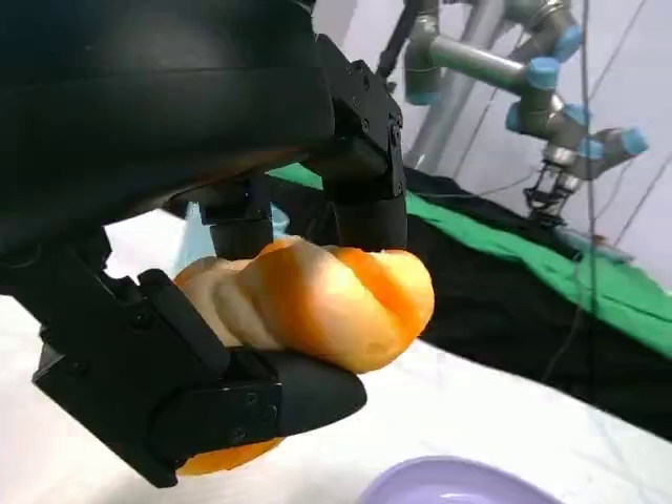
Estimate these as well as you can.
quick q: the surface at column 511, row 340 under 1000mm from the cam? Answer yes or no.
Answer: yes
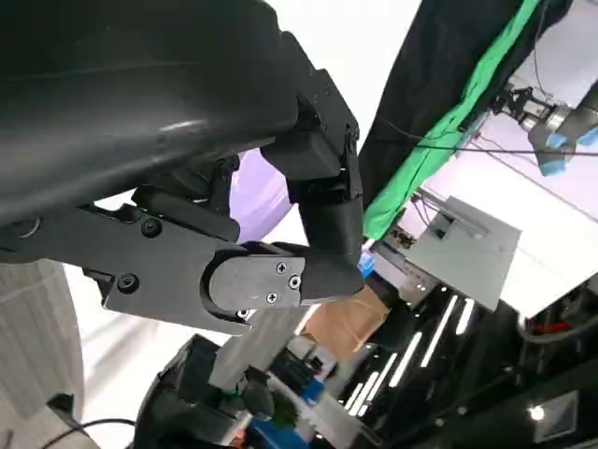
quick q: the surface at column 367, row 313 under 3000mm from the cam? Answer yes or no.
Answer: yes
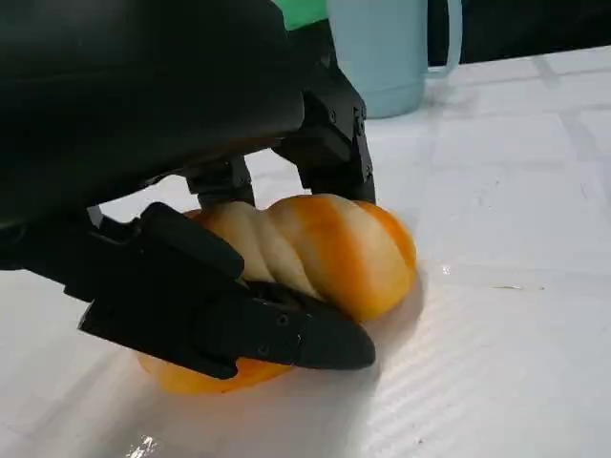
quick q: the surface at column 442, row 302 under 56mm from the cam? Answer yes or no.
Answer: no
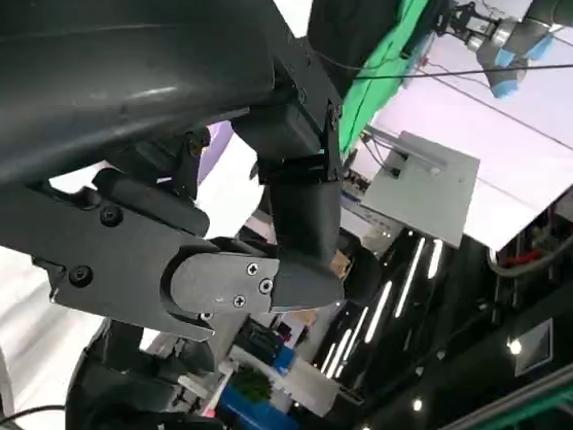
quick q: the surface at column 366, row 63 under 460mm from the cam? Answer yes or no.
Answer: no
